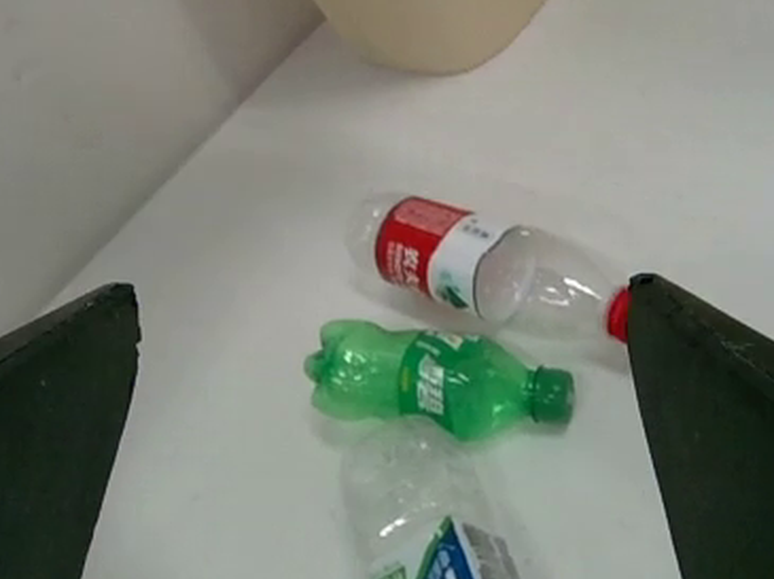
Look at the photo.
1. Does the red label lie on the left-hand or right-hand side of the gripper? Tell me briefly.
From what I can see, right.
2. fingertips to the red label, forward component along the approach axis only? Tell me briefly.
It's 0.251 m.
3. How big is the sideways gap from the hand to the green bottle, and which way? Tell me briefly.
I'd say 0.017 m left.
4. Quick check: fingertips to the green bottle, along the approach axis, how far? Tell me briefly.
Approx. 0.154 m.
